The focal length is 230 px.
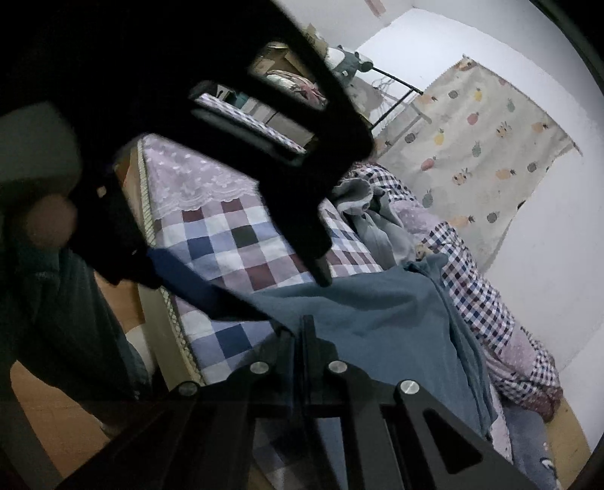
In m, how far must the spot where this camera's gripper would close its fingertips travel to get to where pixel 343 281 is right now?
0.109

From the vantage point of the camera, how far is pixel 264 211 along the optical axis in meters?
0.268

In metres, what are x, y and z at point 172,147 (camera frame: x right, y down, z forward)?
(-0.207, -0.188, 0.310)

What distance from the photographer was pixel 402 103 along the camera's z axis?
1.344 m

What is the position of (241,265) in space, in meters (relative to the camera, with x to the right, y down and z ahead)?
(-0.055, 0.004, 0.218)

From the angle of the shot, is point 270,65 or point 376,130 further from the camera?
point 376,130

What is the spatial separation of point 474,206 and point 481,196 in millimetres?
93

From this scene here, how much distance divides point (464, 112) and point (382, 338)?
71.79 inches

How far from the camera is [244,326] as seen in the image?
18.6 centimetres

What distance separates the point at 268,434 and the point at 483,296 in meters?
1.036

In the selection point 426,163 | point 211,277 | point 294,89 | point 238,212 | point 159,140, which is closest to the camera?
point 211,277

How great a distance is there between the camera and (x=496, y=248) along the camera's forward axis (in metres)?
1.058

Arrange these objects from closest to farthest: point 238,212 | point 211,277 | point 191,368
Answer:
point 191,368
point 211,277
point 238,212

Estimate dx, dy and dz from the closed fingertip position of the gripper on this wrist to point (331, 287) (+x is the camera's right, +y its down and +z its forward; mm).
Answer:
(30, -12, 87)

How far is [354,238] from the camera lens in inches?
15.39

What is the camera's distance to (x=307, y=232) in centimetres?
8.5

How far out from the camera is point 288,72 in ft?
3.585

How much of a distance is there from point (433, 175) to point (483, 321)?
99.4 cm

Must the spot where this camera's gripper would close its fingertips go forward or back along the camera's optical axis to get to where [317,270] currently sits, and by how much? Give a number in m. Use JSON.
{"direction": "back", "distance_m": 0.032}

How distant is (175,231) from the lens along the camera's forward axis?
21.5 centimetres

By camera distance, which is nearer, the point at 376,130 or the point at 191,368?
the point at 191,368

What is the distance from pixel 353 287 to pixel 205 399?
0.627ft

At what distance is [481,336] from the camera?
734 millimetres

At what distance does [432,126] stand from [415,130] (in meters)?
0.142

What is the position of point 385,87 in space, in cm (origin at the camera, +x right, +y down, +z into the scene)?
(67.1, -134.2, 132.3)

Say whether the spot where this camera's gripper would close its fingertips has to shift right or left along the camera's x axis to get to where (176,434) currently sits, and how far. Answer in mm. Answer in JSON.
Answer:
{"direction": "left", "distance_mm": 35}

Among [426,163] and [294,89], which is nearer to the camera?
[294,89]
